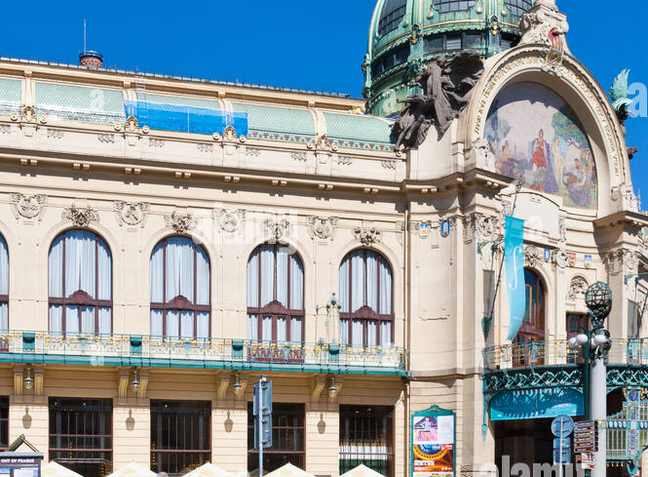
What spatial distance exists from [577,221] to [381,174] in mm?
10396

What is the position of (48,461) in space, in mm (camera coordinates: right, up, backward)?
(-9567, -7749, -40073)

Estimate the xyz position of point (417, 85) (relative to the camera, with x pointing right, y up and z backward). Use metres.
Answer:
(4.07, 6.69, -52.06)

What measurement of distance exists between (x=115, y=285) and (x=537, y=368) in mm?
16006

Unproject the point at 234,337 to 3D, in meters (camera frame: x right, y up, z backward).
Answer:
(-3.38, -3.71, -44.06)

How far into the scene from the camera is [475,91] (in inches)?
1877

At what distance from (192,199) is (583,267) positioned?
18594mm

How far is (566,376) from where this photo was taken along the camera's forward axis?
1749 inches

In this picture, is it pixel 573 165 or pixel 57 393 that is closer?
pixel 57 393

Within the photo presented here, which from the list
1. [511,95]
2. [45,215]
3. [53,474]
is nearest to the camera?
[53,474]

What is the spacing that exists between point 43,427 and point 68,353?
2.75 m

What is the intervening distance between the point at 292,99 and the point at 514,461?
17.4m

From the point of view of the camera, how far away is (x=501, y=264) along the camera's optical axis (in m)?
47.0

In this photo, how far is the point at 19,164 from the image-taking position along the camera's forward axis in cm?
4146

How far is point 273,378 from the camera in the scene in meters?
44.6

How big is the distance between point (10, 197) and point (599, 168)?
2628 centimetres

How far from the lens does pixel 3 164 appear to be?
41.3 metres

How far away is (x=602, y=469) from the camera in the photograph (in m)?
40.4

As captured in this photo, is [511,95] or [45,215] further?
[511,95]

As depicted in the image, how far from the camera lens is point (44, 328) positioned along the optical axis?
135 ft

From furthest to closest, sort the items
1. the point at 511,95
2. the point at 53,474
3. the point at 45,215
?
the point at 511,95 → the point at 45,215 → the point at 53,474

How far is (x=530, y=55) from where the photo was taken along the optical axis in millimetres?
50012

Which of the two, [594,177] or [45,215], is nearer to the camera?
[45,215]
